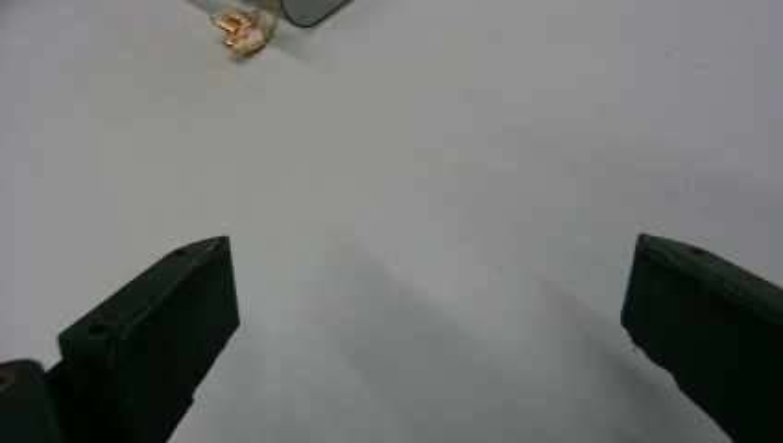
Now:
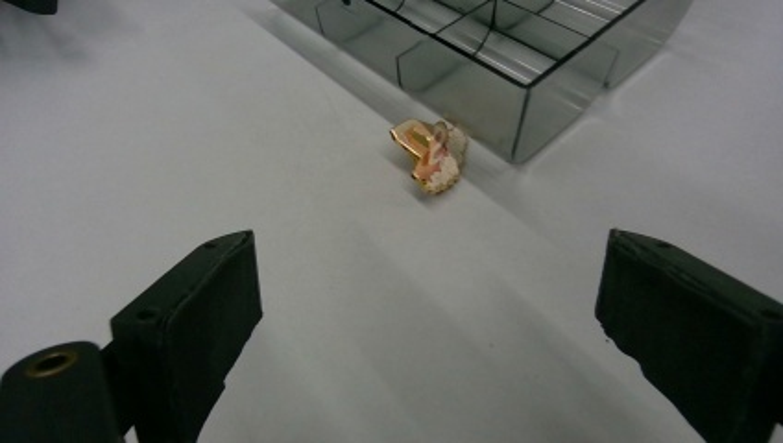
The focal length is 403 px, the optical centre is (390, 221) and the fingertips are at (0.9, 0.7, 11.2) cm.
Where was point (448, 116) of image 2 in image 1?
[258, 5]
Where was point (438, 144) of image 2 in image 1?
[249, 23]
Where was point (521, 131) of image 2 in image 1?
out of view
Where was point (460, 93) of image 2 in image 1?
out of view
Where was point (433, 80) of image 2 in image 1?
out of view
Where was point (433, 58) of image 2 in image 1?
out of view
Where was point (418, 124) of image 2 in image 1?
[234, 12]
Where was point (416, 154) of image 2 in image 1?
[228, 29]
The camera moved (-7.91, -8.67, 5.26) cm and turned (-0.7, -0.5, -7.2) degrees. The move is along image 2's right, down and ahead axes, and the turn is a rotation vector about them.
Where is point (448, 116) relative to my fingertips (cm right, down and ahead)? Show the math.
Match in image 1: (258, 5)
Lens distortion: small
With the camera's turn undone = (258, 5) rotated by (0.7, 0.5, 7.2) degrees = (289, -16)
Parallax in x = 289 - 448 = -159 px
Pixels from centre = 289 - 390 = -101 px
Depth = (focal length · move right - pixels from centre · move ahead) / parallax = (403 · (-7.91) - (-101) · 5.26) / (-159) = (-3187.73 - (-531.26)) / (-159) = -2656.47 / (-159) = 16.7 cm
Right of the camera = (x - centre x) · depth / focal length = (448 - 390) · 16.7 / 403 = 2.4 cm
Down from the camera = (y - centre y) · depth / focal length = (116 - 221) · 16.7 / 403 = -4.4 cm
From the fingertips = (right, down, depth) - fingertips = (2.4, -4.4, 16.7) - (0.9, 0.7, 11.2) = (1.5, -5.1, 5.5) cm
Between the fingers? no
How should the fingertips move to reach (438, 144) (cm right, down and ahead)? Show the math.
Match in image 1: (249, 23)
Lens distortion: small
With the camera's turn undone = (249, 23) rotated by (0.7, 0.5, 7.2) degrees = (278, 1)
Parallax in x = 278 - 438 = -160 px
Pixels from centre = 278 - 390 = -112 px
Depth = (focal length · move right - pixels from centre · move ahead) / parallax = (403 · (-7.91) - (-112) · 5.26) / (-160) = (-3187.73 - (-589.12)) / (-160) = -2598.61 / (-160) = 16.2 cm
Right of the camera = (x - centre x) · depth / focal length = (438 - 390) · 16.2 / 403 = 1.9 cm
Down from the camera = (y - centre y) · depth / focal length = (144 - 221) · 16.2 / 403 = -3.1 cm
From the fingertips = (right, down, depth) - fingertips = (1.9, -3.1, 16.2) - (0.9, 0.7, 11.2) = (1.0, -3.8, 5.0) cm
Between the fingers? no
